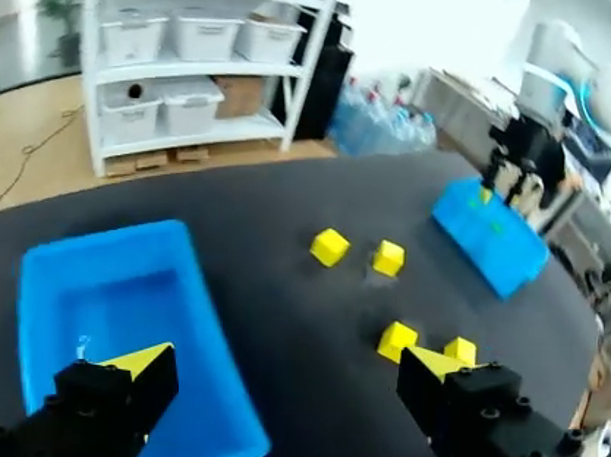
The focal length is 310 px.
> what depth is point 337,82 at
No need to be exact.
178 cm
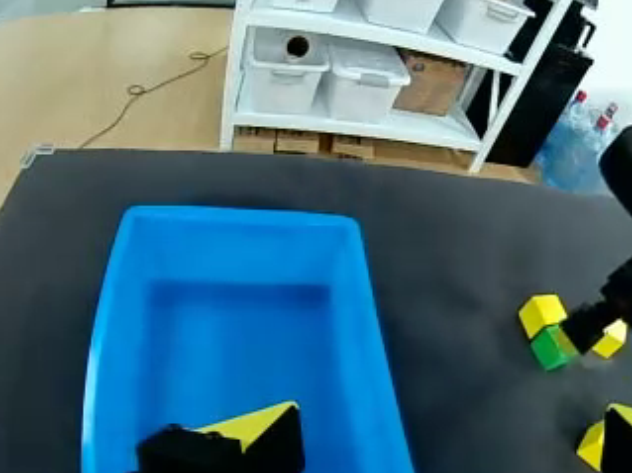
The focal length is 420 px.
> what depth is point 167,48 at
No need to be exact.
208 cm
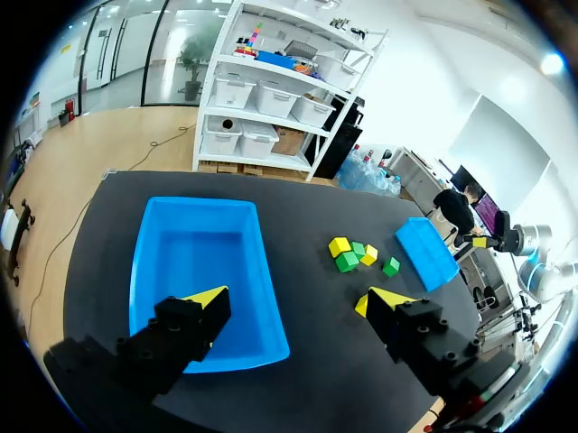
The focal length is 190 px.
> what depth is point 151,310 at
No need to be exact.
17 cm
